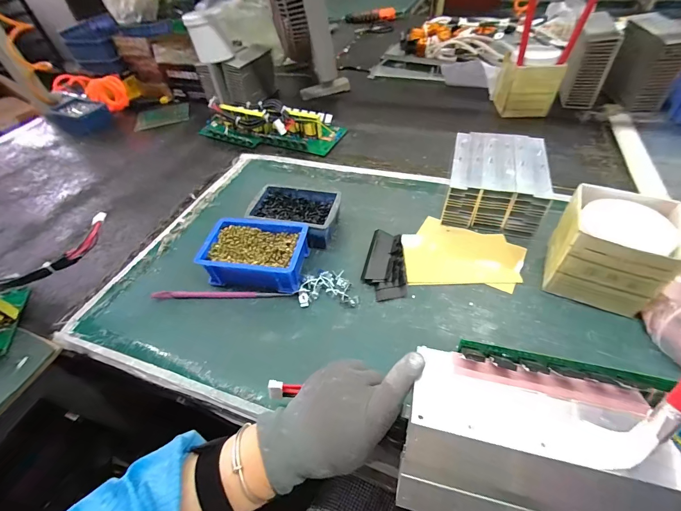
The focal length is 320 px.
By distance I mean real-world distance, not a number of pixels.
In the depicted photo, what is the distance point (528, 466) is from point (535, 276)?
27.8 centimetres

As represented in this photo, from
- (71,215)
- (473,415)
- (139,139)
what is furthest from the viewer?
(139,139)

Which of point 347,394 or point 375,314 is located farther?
point 375,314

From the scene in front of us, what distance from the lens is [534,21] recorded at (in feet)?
3.509

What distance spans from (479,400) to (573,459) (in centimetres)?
6.1

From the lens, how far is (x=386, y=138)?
2.479ft

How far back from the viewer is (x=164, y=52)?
88.8 cm

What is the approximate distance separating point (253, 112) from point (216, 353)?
0.645 m

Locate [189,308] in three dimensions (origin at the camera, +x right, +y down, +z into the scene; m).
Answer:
(-0.216, 0.076, 0.458)

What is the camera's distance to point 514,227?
1.657ft

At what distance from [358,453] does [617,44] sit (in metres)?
0.926

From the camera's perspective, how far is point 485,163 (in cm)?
51.6

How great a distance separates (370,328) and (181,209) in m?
0.438

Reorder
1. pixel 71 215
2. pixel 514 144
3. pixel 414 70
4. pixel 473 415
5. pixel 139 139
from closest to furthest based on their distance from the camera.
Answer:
1. pixel 473 415
2. pixel 514 144
3. pixel 71 215
4. pixel 139 139
5. pixel 414 70

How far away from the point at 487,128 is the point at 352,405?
0.777 m

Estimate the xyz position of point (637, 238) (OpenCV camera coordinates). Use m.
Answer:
(0.333, -0.019, 0.359)

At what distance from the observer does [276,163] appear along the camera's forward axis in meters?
0.711

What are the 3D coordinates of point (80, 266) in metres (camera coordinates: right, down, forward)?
(-0.407, 0.017, 0.503)

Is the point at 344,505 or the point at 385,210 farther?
the point at 385,210

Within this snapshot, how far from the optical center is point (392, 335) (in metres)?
0.414

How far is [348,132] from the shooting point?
0.768m

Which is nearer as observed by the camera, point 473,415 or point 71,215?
point 473,415

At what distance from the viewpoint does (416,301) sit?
0.445 metres
